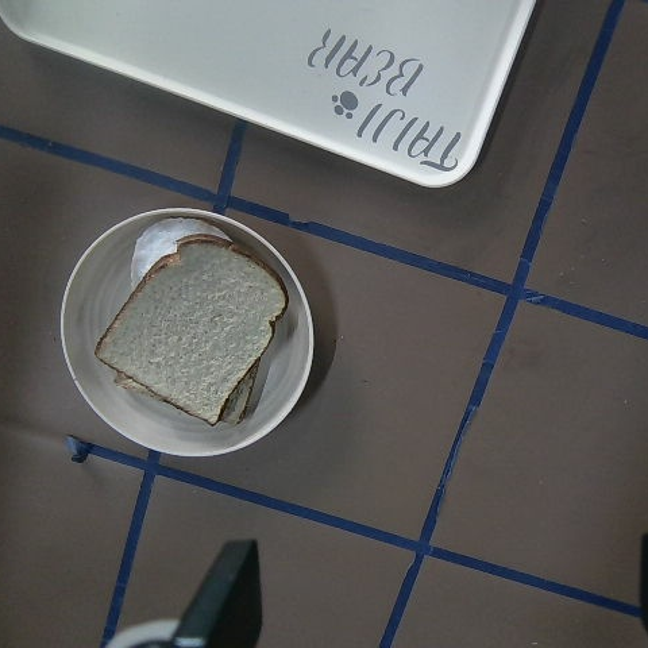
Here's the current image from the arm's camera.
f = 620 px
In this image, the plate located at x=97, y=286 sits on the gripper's left.
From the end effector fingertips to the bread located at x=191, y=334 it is 363 mm.
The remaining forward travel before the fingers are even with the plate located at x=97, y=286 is 346 mm.
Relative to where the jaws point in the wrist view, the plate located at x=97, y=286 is 56 mm up.
